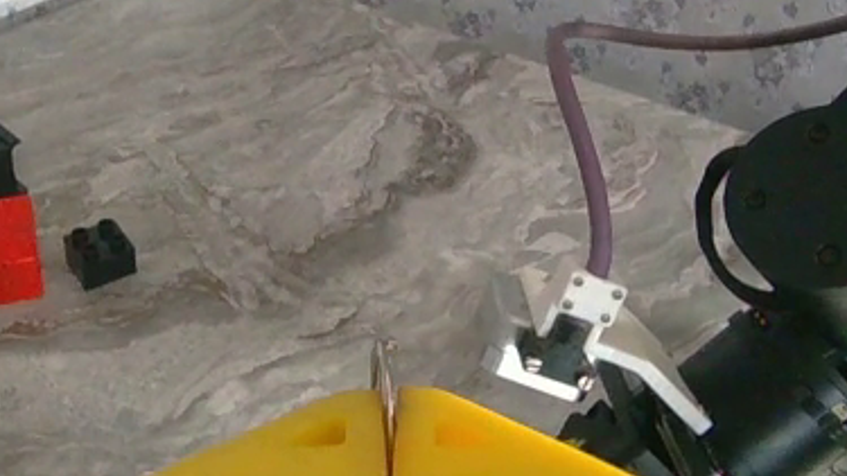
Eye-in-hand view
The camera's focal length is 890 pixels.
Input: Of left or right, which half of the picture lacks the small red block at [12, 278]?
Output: right
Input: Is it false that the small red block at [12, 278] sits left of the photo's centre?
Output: no
